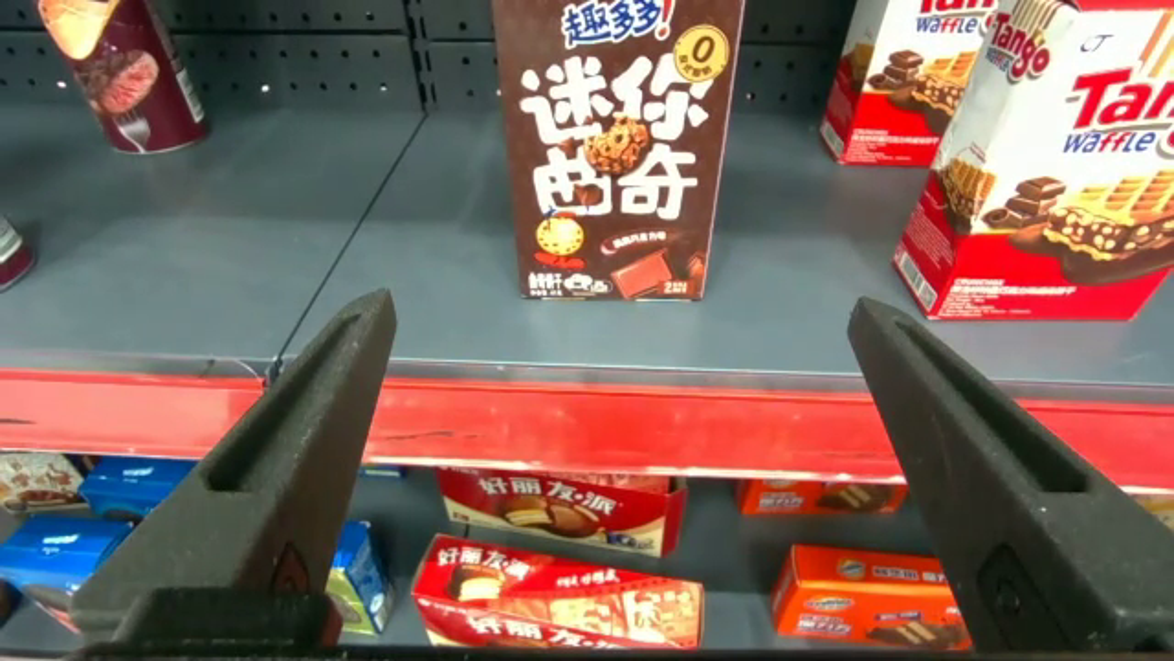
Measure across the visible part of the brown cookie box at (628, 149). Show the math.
Actual size: about 7.8 cm
Endpoints: (509, 149), (721, 149)
Apparent size = 721 - 509 = 212 px
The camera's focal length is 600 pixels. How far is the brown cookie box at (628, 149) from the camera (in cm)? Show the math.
Depth = focal length * actual size / apparent size = 600 * 7.8 / 212 = 22.1 cm
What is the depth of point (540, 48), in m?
0.194
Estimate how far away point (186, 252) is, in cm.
31.6
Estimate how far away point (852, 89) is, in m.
0.337
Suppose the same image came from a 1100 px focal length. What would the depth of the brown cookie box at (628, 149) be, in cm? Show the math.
Depth = focal length * actual size / apparent size = 1100 * 7.8 / 212 = 40.5 cm
